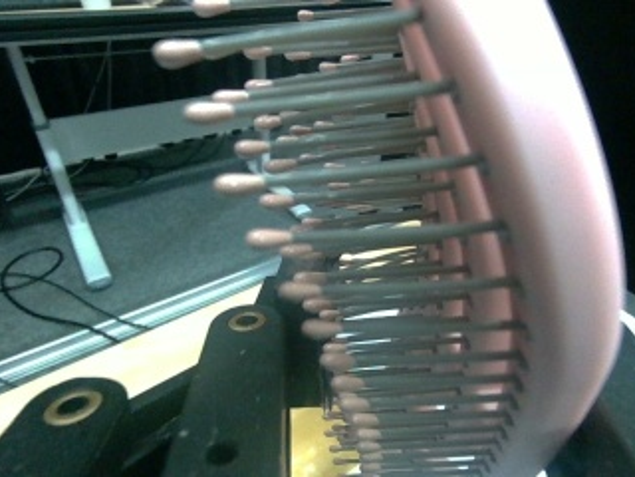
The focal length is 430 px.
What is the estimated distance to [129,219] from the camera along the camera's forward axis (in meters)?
1.672

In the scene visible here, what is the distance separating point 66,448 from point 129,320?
1343 millimetres

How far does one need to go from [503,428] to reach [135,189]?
195.1 cm

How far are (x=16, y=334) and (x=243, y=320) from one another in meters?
1.427

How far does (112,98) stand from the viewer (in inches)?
59.95

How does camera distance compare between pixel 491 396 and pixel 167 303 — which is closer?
pixel 491 396

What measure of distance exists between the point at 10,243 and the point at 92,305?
0.464 m

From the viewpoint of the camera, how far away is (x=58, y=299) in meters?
1.340

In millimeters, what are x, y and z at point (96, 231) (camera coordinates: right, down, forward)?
(-790, -25, 1613)

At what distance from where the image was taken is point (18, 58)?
127.1 cm

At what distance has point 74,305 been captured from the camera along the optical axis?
52.25 inches

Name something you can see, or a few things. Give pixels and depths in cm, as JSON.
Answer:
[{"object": "hairbrush", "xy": [538, 229], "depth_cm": 4.5}]

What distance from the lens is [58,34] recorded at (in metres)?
0.904

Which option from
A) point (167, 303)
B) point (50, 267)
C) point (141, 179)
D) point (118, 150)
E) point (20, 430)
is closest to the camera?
point (20, 430)

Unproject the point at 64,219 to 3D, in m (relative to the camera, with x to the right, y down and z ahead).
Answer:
(-0.921, -0.069, 1.652)

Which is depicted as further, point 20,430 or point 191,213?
point 191,213

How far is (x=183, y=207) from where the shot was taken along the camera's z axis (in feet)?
5.735

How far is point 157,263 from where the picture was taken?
148.2cm
